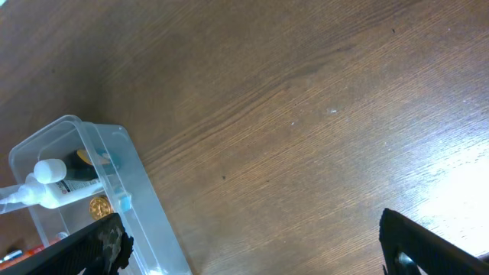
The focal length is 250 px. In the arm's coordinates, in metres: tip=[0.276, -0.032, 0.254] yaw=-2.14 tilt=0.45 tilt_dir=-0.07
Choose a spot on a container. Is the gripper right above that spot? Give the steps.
Container: pixel (70, 134)
Going straight down, the gripper lands at: (284, 154)
Error right in the picture ≈ -0.292 m
Error up in the picture ≈ 0.027 m
Picture right, in the arm's axes = (cos(yaw), sin(yaw)) = (cos(-2.14), sin(-2.14)) = (-0.539, -0.842)
Picture up, in the arm's axes = (-sin(yaw), cos(yaw)) = (0.842, -0.539)
Move = error right × picture right + error up × picture up = -0.292 × (-0.539, -0.842) + 0.027 × (0.842, -0.539) = (0.180, 0.231) m
Target = tip + move = (0.276, -0.032) + (0.180, 0.231) = (0.456, 0.199) m
Length of the move = √(0.180² + 0.231²) = 0.293 m
Lined up (within 0.02 m)? 0.293 ≥ 0.02, so no
